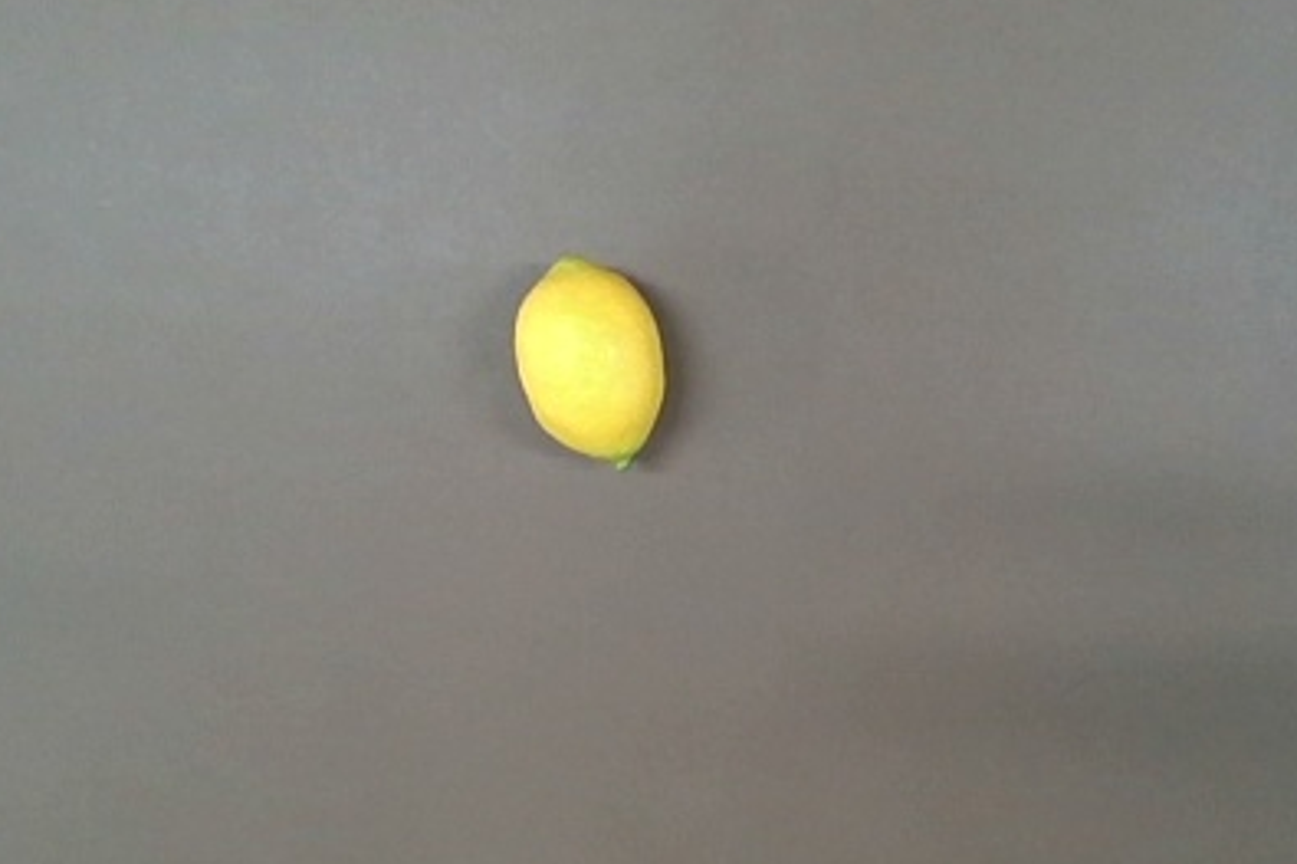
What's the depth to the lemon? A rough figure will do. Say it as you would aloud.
Twenty-one inches.

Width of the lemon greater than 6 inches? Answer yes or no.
No.

